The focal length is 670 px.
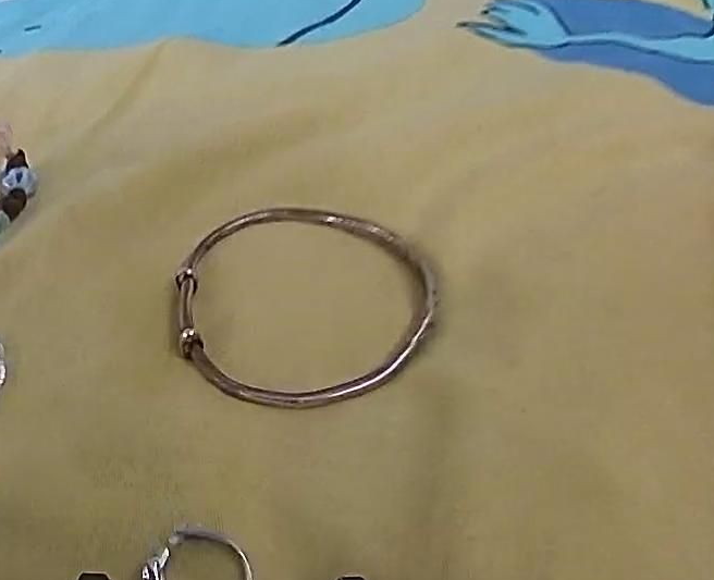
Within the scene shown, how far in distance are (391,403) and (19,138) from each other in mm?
184

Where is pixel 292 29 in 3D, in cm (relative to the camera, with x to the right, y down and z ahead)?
(-2.5, -12.3, 29.9)

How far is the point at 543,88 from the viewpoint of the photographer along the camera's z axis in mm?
250

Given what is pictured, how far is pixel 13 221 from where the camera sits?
0.196 m

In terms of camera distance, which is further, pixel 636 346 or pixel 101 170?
pixel 101 170

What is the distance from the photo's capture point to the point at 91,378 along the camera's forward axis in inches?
6.01

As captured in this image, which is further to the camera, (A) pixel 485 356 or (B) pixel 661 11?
(B) pixel 661 11

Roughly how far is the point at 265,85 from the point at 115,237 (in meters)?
0.098

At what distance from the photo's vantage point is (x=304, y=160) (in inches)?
8.52

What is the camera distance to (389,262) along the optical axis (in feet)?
0.598

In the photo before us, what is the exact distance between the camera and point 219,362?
157mm

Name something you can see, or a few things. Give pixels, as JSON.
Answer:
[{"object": "silver stone-set ring", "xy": [199, 578]}]

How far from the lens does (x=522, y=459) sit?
0.134 metres

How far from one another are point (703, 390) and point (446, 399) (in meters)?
0.063

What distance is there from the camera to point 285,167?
21.4 cm

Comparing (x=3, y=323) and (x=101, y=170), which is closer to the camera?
(x=3, y=323)

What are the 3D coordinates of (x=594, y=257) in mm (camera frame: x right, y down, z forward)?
(66, -11, 179)

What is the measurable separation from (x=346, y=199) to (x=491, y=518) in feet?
0.359
